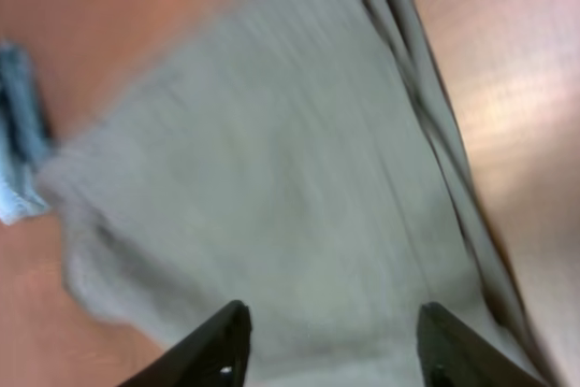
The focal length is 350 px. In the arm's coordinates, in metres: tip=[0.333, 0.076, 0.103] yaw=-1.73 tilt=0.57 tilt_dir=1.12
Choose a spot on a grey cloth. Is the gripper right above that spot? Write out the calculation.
Grey cloth: pixel (263, 186)
Spot straight below the gripper: (444, 209)
Offset right in the image ~ -0.132 m
Offset up in the image ~ -0.007 m, after correcting for the viewing angle (in raw pixels, the point is above the landing spot)
Image right, in the arm's axes = (cos(yaw), sin(yaw)) = (cos(-1.73), sin(-1.73)) = (-0.159, -0.987)
Image up, in the arm's axes = (-sin(yaw), cos(yaw)) = (0.987, -0.159)
Move = offset right * image right + offset up * image up = -0.132 * (-0.159, -0.987) + (-0.007) * (0.987, -0.159) = (0.014, 0.131) m
New position = tip + move = (0.333, 0.076) + (0.014, 0.131) = (0.347, 0.207) m
Distance to move = sqrt(0.014**2 + 0.131**2) = 0.132 m
Lined up (within 0.02 m)? 0.132 >= 0.02, so no
